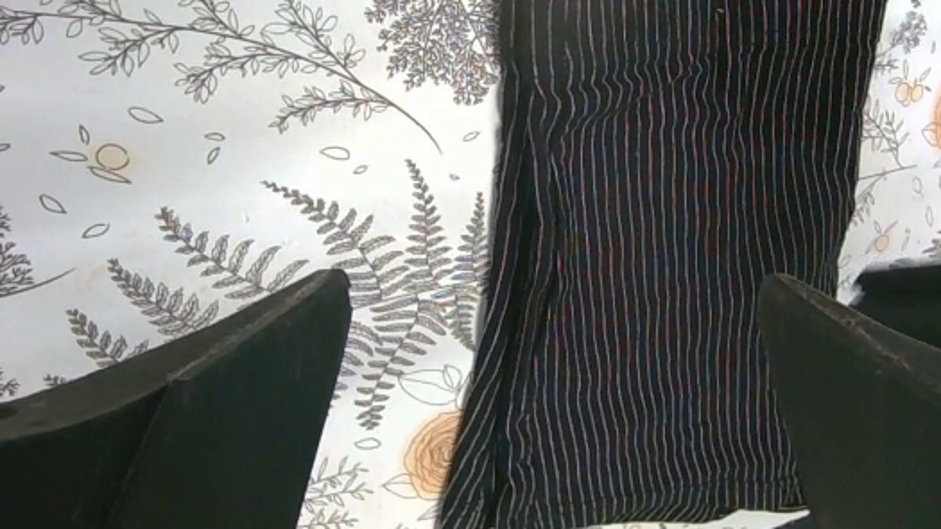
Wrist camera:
(1) Follow the gripper's pointing line: does it get within 0.031 m of the striped cloth at pixel (687,85)? Reply YES or NO.
Solution: NO
(2) Give the along-axis distance from the fingertip plane to the striped cloth at pixel (687,85).
Solution: Approx. 0.116 m.
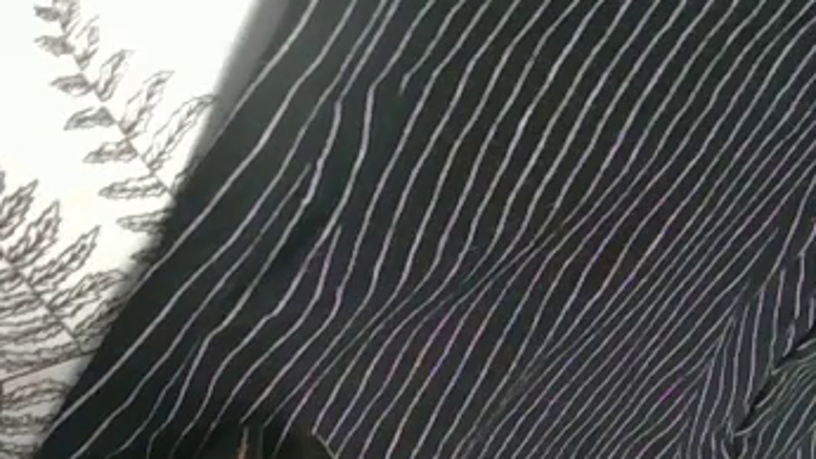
(3) Follow the gripper's pointing line: does it get within 0.04 m of the fabric at pixel (637,140)? Reply YES or NO.
Solution: NO
(4) Give the along-axis distance from the fingertip plane to the fabric at pixel (637,140).
Solution: Approx. 0.043 m.
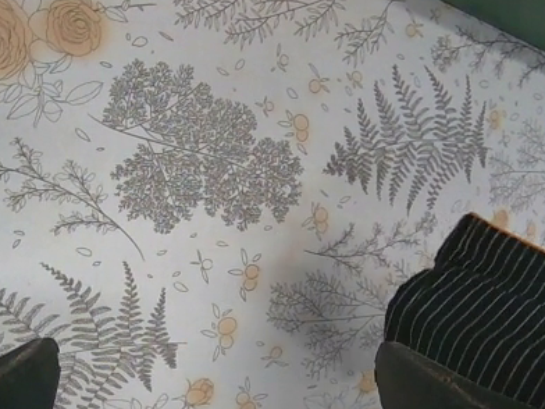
(5) Give the along-axis distance from the fingertip plane to the striped cloth at pixel (502,313).
Solution: Approx. 0.062 m.
